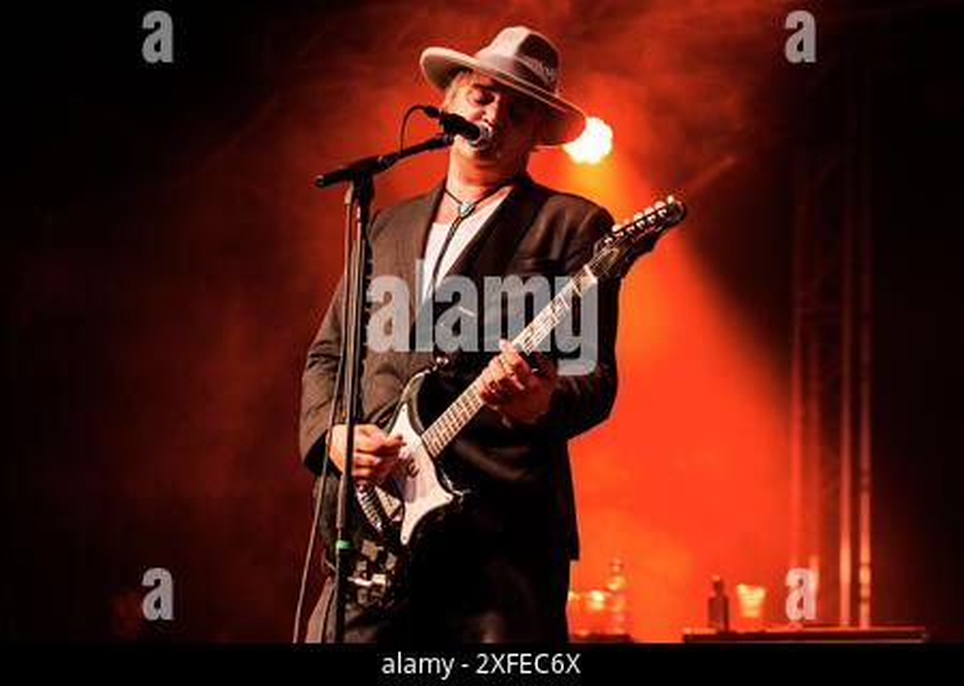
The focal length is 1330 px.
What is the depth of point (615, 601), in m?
6.590
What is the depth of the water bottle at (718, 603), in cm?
595.7
